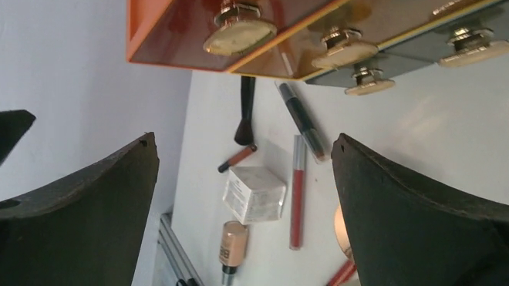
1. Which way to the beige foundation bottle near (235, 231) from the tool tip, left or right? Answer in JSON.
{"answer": "left"}
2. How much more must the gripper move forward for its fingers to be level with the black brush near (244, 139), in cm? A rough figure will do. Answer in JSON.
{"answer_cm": 18}
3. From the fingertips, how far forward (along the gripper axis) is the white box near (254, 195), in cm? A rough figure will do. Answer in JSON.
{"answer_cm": 8}
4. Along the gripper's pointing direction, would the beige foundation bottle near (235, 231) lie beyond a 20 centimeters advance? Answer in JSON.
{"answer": false}
